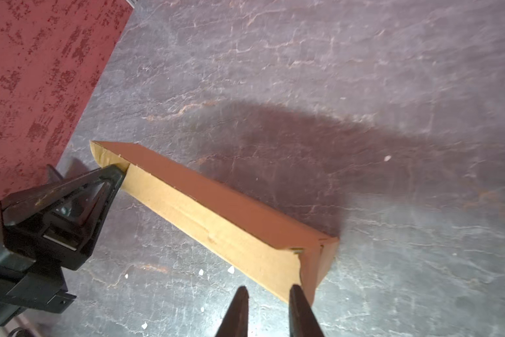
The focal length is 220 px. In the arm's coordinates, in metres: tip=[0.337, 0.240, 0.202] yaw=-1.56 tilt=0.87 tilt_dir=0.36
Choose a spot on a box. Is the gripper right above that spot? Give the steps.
Box: pixel (227, 226)
Spot straight below the gripper: (323, 271)
Offset right in the image ≈ -0.042 m
Offset up in the image ≈ 0.033 m
Image right, in the arm's axes = (cos(yaw), sin(yaw)) = (cos(-1.56), sin(-1.56)) = (0.011, -1.000)
Image up, in the arm's axes = (-sin(yaw), cos(yaw)) = (1.000, 0.011)
Move = offset right × image right + offset up × image up = -0.042 × (0.011, -1.000) + 0.033 × (1.000, 0.011) = (0.033, 0.042) m
Goal = tip + move = (0.337, 0.240) + (0.033, 0.042) = (0.370, 0.282) m
Distance to move = √(0.033² + 0.042²) = 0.053 m
Lined up (within 0.02 m)? 0.053 ≥ 0.02, so no
